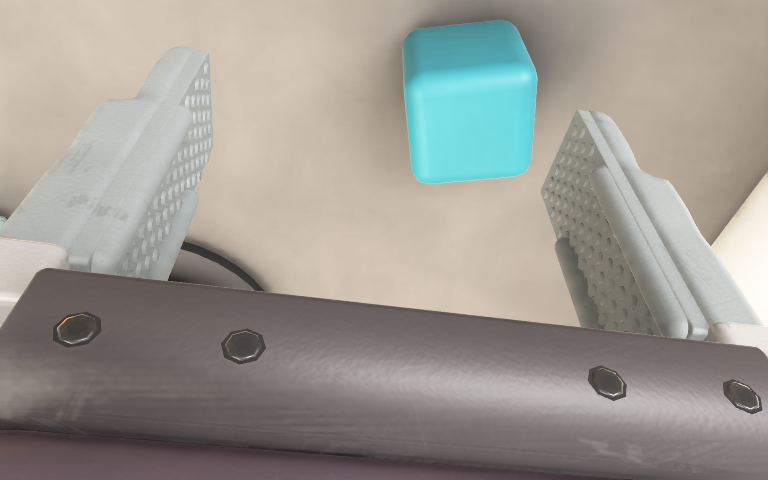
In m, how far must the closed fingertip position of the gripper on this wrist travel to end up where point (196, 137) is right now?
0.051

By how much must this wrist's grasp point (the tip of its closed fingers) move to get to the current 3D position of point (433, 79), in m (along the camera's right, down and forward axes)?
(0.015, -0.022, 0.031)

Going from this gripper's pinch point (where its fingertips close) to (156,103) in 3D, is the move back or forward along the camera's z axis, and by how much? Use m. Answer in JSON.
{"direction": "back", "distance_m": 0.038}

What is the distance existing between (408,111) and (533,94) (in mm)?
42

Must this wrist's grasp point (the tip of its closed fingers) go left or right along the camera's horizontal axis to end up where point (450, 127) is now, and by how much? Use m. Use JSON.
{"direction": "right", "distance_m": 0.021}

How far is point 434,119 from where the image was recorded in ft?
0.615

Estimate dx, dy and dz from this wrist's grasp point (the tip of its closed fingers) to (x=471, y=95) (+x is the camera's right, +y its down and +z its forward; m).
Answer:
(0.027, -0.017, 0.031)

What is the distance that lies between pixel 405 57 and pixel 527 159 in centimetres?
5.8

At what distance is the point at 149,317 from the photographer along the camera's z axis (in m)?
0.063

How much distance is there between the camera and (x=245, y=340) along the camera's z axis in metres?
0.062

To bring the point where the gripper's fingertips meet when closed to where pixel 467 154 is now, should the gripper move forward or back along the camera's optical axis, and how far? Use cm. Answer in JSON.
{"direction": "forward", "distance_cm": 4.6}

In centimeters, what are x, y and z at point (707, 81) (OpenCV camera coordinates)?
(13.5, -6.6, 23.0)

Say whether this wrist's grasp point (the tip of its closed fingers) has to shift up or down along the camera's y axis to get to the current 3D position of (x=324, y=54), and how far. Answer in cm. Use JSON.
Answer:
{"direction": "up", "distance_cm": 4.5}

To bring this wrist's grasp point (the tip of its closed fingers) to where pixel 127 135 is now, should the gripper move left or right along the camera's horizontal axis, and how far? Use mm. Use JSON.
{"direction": "left", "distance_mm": 50}

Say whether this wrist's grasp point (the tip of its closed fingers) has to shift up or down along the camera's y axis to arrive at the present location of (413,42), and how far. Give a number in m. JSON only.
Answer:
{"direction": "up", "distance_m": 0.042}

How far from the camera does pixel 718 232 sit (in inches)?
11.22

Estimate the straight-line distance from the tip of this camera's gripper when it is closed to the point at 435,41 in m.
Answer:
0.067

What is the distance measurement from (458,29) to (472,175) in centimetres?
5.5

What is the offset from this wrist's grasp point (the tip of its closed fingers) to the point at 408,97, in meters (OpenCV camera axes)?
(0.007, -0.017, 0.035)

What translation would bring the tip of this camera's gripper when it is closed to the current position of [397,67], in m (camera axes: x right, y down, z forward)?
(0.004, -0.041, 0.077)
